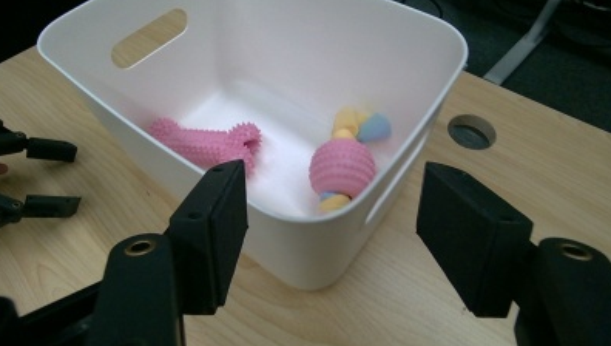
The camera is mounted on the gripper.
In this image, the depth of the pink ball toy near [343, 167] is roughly 26.7 cm.
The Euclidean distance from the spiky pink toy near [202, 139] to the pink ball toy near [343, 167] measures 14.1 cm.
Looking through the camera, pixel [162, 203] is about 32.3 cm away.
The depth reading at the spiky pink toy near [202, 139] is 32.0 cm.
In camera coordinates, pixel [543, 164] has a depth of 33.5 cm.
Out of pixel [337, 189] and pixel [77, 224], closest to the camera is pixel [337, 189].
